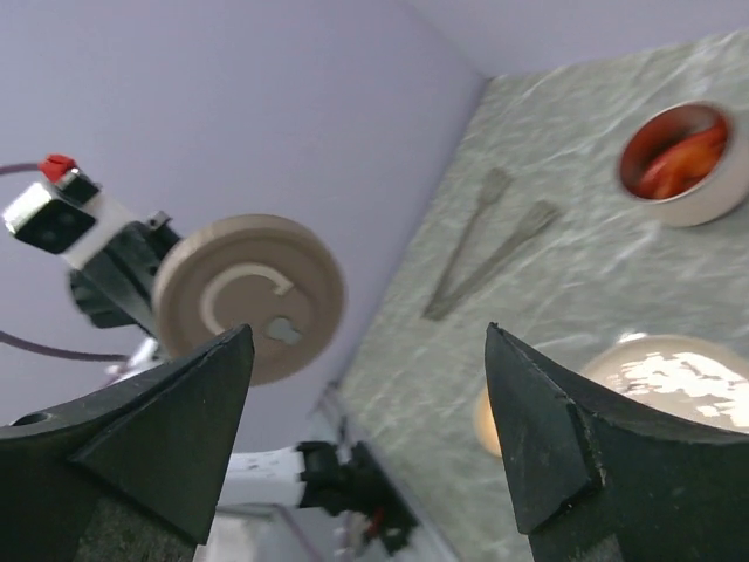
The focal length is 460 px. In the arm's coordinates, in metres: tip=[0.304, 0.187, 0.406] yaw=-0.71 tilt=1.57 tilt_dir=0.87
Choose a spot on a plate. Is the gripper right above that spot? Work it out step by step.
Plate: pixel (693, 379)
Where the gripper would land: right of the image
Offset right in the image ~ -0.027 m
Offset up in the image ~ 0.115 m
Image right, in the arm's axes = (cos(yaw), sin(yaw)) = (cos(-0.71), sin(-0.71)) = (0.758, -0.652)
Image up, in the arm's axes = (-sin(yaw), cos(yaw)) = (0.652, 0.758)
Move = offset right * image right + offset up * image up = -0.027 * (0.758, -0.652) + 0.115 * (0.652, 0.758) = (0.055, 0.105) m
Target = tip + move = (0.304, 0.187) + (0.055, 0.105) = (0.359, 0.292) m
Length of the move = sqrt(0.055**2 + 0.105**2) = 0.119 m
Lined up (within 0.02 m)? 0.119 >= 0.02, so no
